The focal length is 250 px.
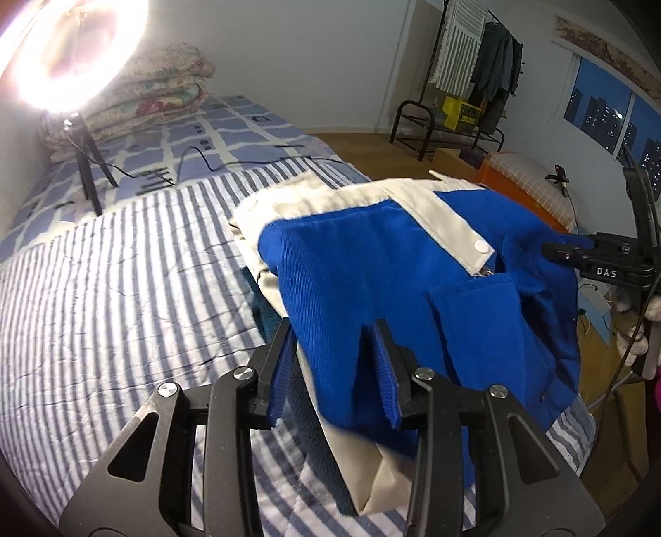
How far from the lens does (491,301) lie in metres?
0.13

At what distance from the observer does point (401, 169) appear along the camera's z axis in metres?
1.38

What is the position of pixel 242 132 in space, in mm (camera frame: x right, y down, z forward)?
(-261, -376, 644)

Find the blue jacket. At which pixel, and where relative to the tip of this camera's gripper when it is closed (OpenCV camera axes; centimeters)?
[372, 264], offset (2.5, -3.2, 1.9)

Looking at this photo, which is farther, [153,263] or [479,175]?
[479,175]

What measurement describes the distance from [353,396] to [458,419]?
2.03 inches

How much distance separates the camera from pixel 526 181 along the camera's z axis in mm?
1044

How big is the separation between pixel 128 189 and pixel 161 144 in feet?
0.85

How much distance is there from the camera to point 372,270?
147 mm

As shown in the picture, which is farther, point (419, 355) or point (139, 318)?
point (139, 318)

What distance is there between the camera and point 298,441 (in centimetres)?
16.8

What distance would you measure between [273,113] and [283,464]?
101.5 cm

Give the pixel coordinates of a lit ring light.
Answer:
(74, 50)

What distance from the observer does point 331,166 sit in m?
0.51

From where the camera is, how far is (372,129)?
1840 millimetres

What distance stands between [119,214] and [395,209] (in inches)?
16.90

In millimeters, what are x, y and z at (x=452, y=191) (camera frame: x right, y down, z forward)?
(128, -73, 240)

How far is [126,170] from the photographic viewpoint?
0.43m

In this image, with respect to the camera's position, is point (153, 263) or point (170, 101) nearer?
point (153, 263)

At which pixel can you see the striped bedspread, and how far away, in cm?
[116,289], 22.2 cm
